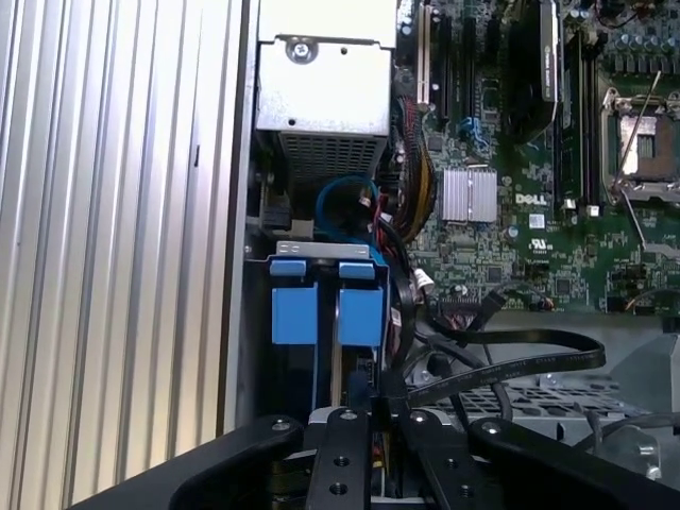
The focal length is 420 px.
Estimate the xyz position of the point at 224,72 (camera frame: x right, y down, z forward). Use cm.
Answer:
(-10.2, -16.5, 36.8)

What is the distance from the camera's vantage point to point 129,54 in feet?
1.195

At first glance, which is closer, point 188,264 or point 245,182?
point 245,182

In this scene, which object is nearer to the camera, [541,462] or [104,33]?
[541,462]

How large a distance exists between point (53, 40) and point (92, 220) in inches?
6.44

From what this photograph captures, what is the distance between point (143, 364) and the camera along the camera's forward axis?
34.2 cm

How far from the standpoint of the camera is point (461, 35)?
35.0 centimetres

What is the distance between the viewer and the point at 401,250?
26.1 cm

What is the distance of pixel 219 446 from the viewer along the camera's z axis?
0.317ft

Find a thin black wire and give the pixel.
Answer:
(499, 366)

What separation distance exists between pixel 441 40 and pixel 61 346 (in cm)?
40.2

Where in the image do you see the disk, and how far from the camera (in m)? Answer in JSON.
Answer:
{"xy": [359, 307], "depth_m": 0.197}

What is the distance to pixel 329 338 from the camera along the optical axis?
0.688ft

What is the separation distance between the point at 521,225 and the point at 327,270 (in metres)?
0.212

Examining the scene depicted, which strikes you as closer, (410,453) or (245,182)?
(410,453)

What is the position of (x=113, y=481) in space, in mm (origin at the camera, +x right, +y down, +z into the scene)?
(-182, 178, 333)

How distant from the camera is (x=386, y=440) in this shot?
127 millimetres

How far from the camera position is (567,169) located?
331 millimetres

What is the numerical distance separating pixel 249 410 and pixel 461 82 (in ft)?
0.984
